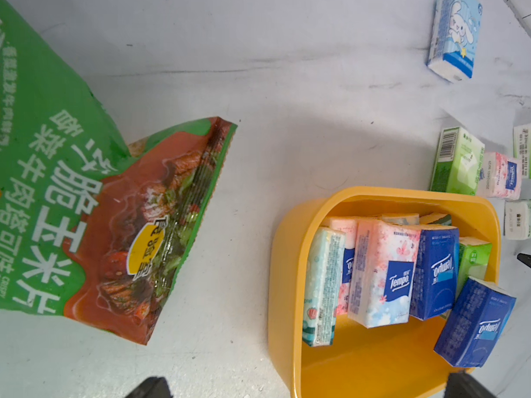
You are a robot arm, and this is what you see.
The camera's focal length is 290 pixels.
### For the hand to aim right at the snack bag at 25,185, up or down according to its camera?
Up.

### Should the end effector go left or right so it's aligned with the snack bag at 25,185?
Left.

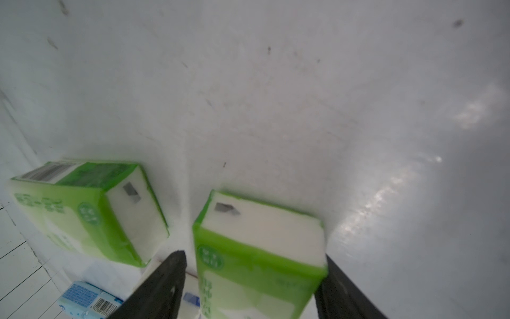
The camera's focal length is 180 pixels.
### For the hand to aim right at the green-and-white packet, up or down according to its camera?
Up.

